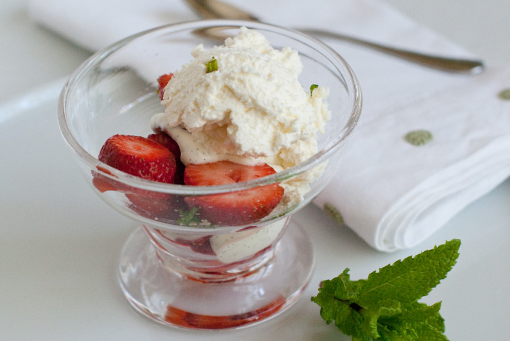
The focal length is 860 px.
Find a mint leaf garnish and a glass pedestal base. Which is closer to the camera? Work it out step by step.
Mint leaf garnish: pixel (390, 298), depth ~ 28.9 cm
Glass pedestal base: pixel (214, 297), depth ~ 31.8 cm
Comparison: 28.9 < 31.8
Answer: mint leaf garnish
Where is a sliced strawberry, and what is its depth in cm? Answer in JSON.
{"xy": [234, 200], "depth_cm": 26.6}
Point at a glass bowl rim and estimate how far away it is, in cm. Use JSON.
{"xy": [214, 188], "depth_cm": 26.0}
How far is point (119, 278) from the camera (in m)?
0.323
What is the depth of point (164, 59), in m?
0.343
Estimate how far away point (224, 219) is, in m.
0.271
